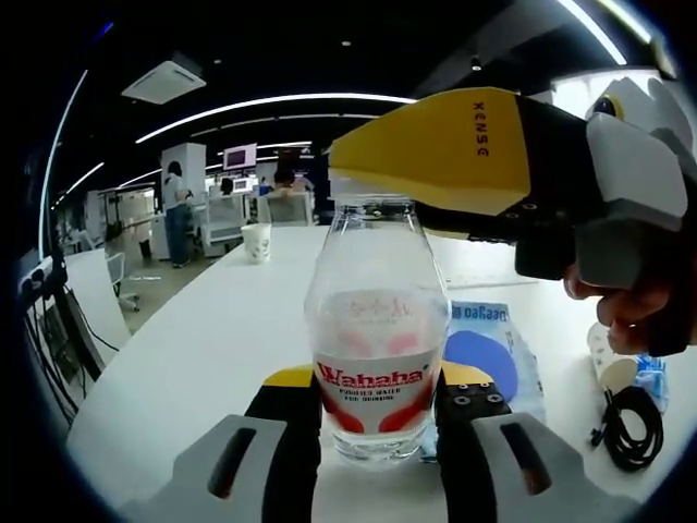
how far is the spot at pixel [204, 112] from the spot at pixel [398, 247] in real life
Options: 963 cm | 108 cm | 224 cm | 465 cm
465 cm
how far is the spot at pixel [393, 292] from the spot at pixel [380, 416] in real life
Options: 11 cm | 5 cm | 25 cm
5 cm
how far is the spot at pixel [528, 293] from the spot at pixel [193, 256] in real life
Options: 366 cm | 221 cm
366 cm
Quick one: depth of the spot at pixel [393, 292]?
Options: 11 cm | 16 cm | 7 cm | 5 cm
7 cm
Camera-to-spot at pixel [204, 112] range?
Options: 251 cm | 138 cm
251 cm
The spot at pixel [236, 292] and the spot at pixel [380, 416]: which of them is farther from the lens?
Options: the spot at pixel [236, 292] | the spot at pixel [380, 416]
the spot at pixel [236, 292]
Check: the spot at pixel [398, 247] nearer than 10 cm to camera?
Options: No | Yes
Yes
